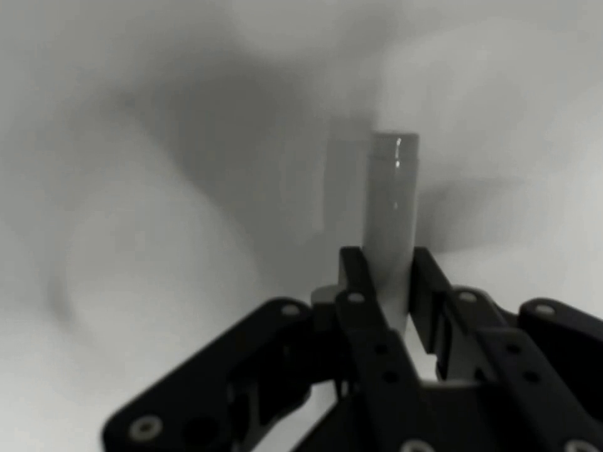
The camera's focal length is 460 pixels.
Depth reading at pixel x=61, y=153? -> about 0.186 m
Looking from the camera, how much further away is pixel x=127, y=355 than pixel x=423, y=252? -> about 0.055 m
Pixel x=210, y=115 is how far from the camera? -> about 0.179 m
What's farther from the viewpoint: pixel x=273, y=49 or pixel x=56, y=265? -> pixel x=56, y=265
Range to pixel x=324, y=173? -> about 0.186 m
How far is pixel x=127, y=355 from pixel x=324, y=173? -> about 0.127 m
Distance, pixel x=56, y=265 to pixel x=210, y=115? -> about 0.096 m
